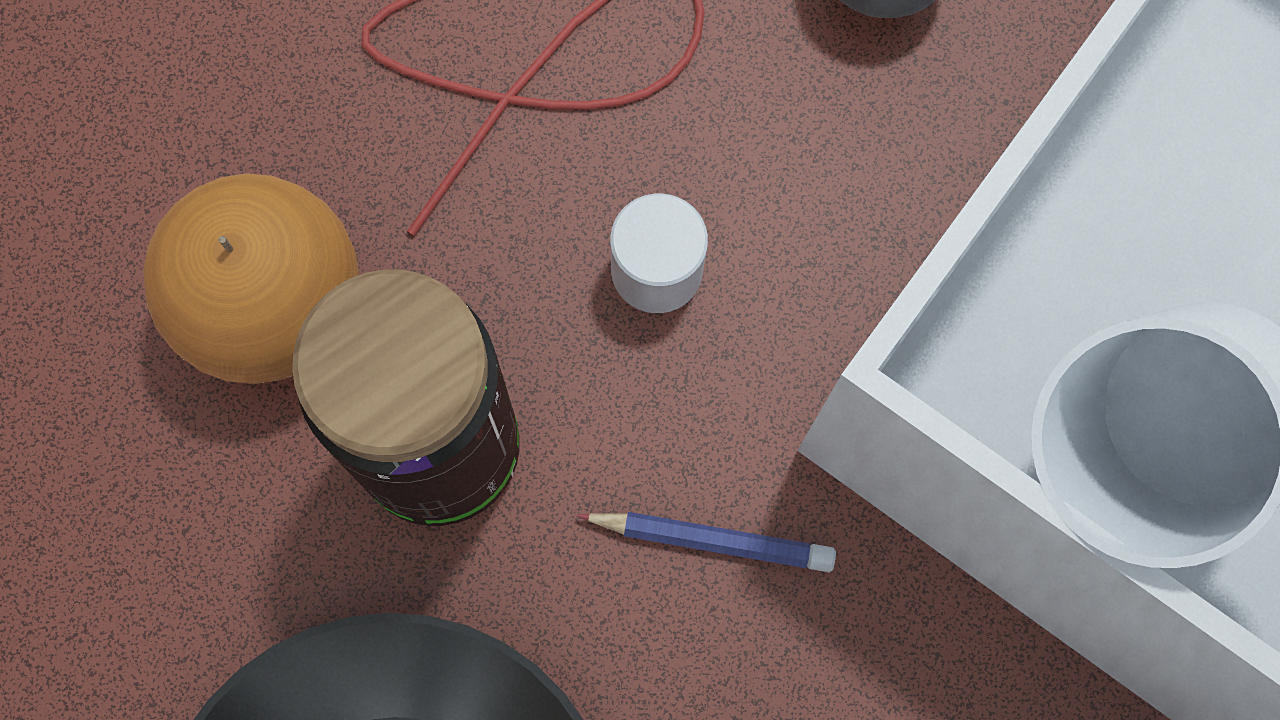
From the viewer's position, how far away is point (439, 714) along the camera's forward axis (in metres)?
0.553

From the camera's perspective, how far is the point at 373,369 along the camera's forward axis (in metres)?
0.451

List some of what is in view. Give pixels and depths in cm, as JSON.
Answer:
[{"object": "jar", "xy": [408, 396], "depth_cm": 45.0}]

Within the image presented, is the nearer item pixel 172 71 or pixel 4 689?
pixel 4 689

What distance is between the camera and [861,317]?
59.6 centimetres

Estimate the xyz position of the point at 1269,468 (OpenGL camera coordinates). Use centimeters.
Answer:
(20.7, -3.6, -51.5)

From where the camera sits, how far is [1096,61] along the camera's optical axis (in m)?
0.493

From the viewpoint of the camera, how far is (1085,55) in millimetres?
493

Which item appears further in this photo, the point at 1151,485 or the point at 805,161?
the point at 805,161

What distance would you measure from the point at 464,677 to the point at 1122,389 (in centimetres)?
24.8

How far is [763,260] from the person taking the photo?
0.601 meters

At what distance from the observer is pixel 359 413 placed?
448 mm

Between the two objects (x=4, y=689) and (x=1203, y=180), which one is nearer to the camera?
(x=4, y=689)

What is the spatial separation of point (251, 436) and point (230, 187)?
0.319 ft

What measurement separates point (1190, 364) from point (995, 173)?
104 millimetres

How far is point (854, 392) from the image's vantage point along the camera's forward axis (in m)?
0.474

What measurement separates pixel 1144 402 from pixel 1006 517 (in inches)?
3.34

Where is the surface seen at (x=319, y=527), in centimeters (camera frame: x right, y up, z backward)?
(-11.8, -6.1, -57.4)
